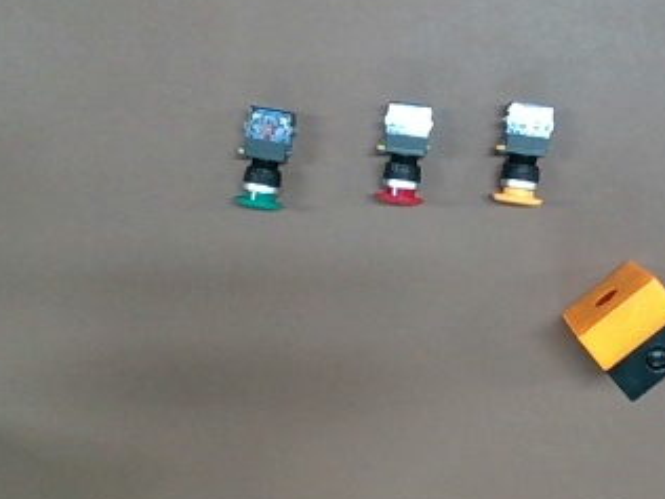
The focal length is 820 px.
Q: What's the z-distance of the point at (522, 276) from the camera (centimeters)?
A: Around 65.5 centimeters
Q: What depth would a depth sensor at the camera report for the point at (548, 182) (centimeters)?
A: Around 64.0 centimeters
Q: Say the depth of the green button at (264, 161). I need it in centimeters.
A: Around 64.6 centimeters
